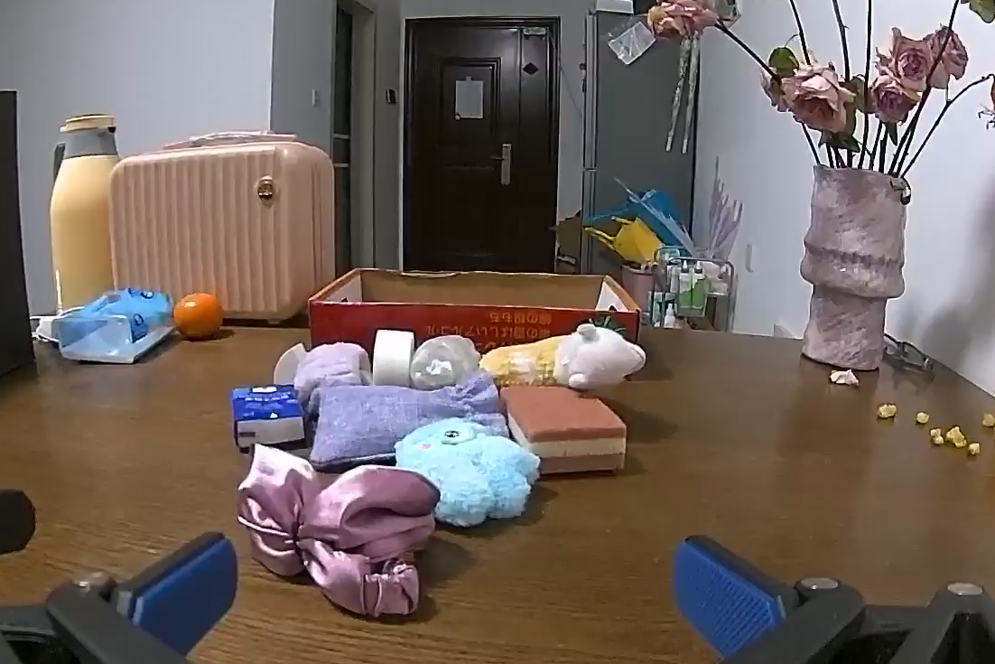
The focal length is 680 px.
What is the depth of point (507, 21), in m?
4.586
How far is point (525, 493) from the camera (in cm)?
39.4
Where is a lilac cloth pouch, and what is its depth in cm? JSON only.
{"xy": [394, 422], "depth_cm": 46.9}
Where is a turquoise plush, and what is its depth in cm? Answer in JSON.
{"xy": [470, 467], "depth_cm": 39.6}
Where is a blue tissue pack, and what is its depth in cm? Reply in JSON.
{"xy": [267, 415], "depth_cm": 48.8}
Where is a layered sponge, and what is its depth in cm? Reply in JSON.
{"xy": [570, 431], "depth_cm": 44.4}
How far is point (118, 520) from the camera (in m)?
0.377
